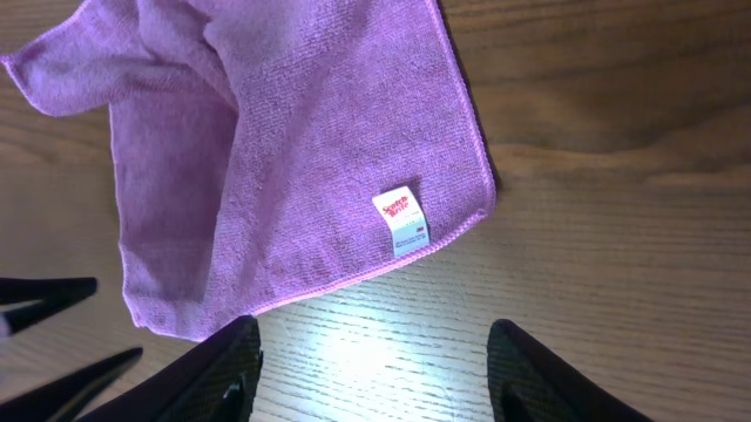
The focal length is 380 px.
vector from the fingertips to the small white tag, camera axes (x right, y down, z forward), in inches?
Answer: (0.5, -1.4, 4.4)
